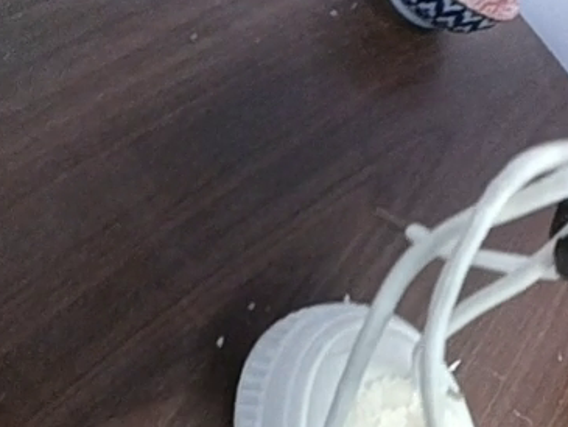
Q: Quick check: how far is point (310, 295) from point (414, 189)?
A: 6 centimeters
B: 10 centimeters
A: B
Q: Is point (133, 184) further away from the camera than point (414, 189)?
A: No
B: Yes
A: A
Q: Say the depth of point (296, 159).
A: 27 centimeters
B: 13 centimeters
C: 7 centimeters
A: A
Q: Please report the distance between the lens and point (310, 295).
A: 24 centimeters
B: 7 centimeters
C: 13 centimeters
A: A
